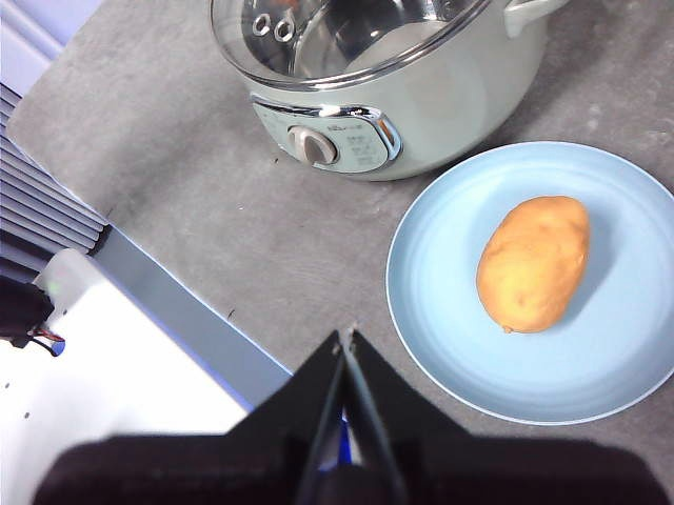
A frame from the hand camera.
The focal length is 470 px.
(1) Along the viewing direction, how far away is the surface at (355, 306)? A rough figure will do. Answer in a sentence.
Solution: The camera is separated from the surface at (355, 306) by 385 mm.
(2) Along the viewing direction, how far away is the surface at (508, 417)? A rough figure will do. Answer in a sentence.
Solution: The camera is separated from the surface at (508, 417) by 300 mm.
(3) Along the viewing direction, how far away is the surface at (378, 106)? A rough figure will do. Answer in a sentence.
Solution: The camera is separated from the surface at (378, 106) by 312 mm.
